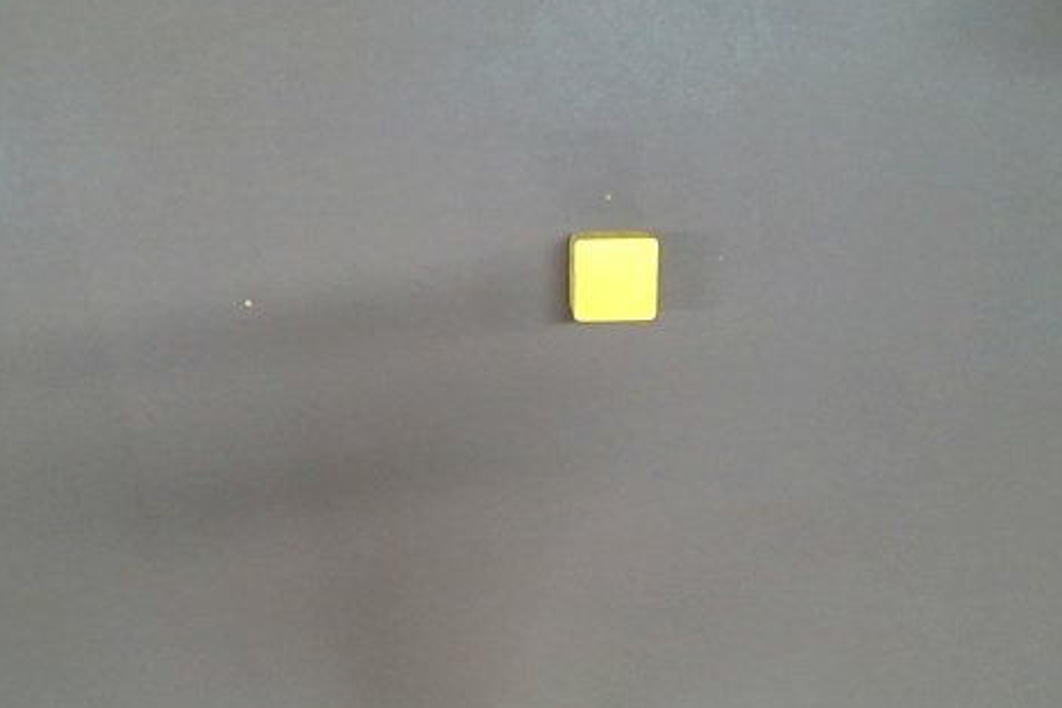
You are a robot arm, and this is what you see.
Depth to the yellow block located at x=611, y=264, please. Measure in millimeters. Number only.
518
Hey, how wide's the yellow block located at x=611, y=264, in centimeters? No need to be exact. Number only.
5
